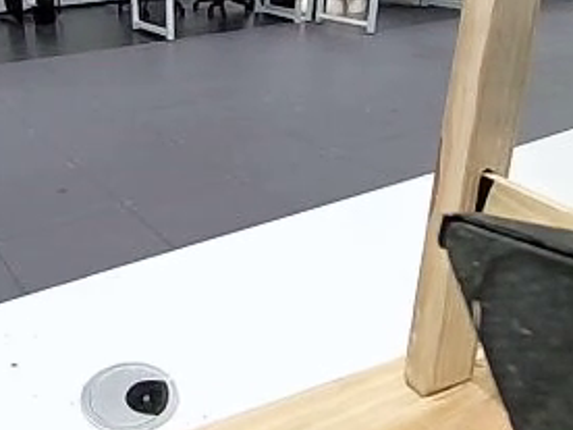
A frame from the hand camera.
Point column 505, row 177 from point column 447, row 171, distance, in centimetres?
That's roughly 2.7 centimetres.

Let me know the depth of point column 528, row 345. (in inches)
Point column 528, row 345 sits about 3.2 inches away.

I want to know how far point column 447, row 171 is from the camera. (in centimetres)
Around 30.3 centimetres.

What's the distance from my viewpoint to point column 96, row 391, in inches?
That's 15.2 inches.

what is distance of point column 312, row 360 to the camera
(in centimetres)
Its depth is about 43.6 centimetres.

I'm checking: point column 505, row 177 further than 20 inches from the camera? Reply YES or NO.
NO

